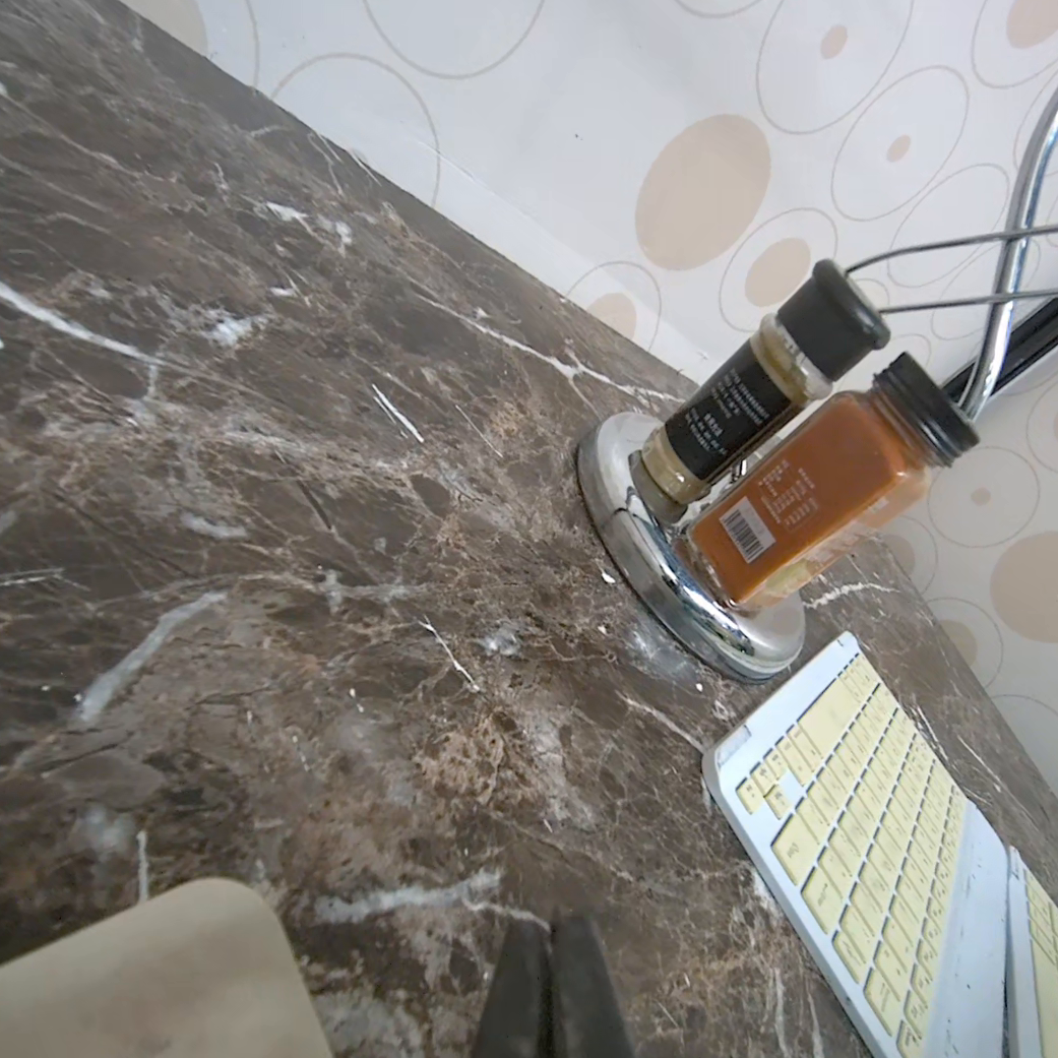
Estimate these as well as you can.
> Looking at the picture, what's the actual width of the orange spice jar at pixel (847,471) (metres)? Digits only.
0.046
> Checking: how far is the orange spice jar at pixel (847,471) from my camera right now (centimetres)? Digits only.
25.5
